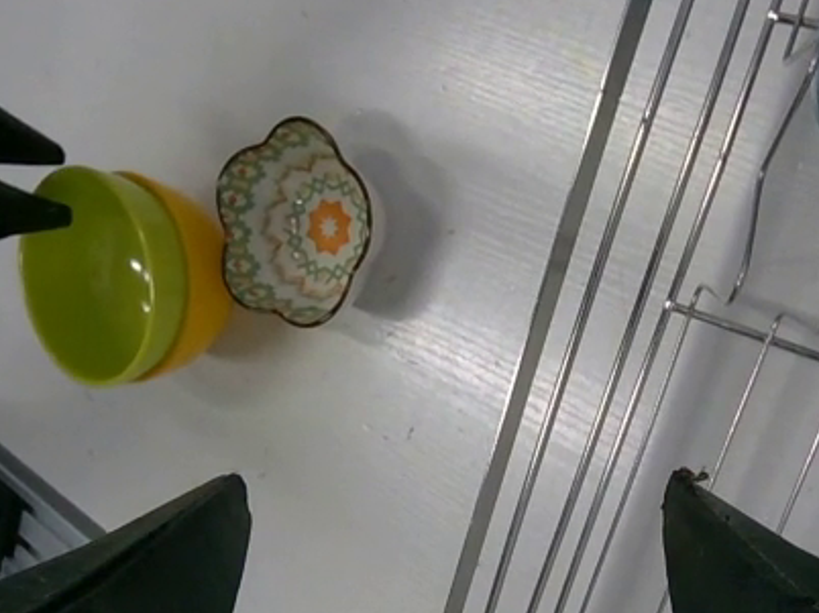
With respect to the TCP, which is closer, the floral scalloped dish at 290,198 or the lime-green bowl at 104,280? Answer: The floral scalloped dish.
Is the orange bowl at 200,229 found on the right side of the jaws from the camera's view? Answer: Nope.
